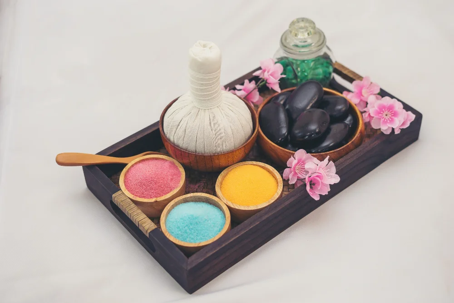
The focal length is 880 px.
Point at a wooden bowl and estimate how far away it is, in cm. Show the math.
Location: (333, 154)
Opposite edges: (259, 144), (365, 130)
Apparent size = sqrt((365 - 259)^2 + (144 - 130)^2) = 107 px
True size ≈ 12.8 cm
Depth = focal length * true size / apparent size = 880 * 12.8 / 107 = 105.3 cm
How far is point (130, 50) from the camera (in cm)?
134.3
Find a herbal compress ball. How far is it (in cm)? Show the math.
Location: (207, 109)
Opposite edges: (201, 41), (211, 153)
Apparent size = sqrt((211 - 201)^2 + (153 - 41)^2) = 112 px
True size ≈ 13.0 cm
Depth = focal length * true size / apparent size = 880 * 13.0 / 112 = 102.1 cm
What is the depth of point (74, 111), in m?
1.23
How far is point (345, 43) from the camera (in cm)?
136.2
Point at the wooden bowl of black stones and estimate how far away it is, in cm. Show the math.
Location: (308, 123)
Opposite edges: (259, 123), (363, 123)
Apparent size = 363 - 259 = 104 px
True size ≈ 12.6 cm
Depth = focal length * true size / apparent size = 880 * 12.6 / 104 = 106.6 cm
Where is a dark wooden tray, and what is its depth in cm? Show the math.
Location: (205, 181)
Opposite edges: (124, 225), (416, 138)
Apparent size = sqrt((416 - 124)^2 + (225 - 138)^2) = 305 px
True size ≈ 35.1 cm
Depth = focal length * true size / apparent size = 880 * 35.1 / 305 = 101.3 cm
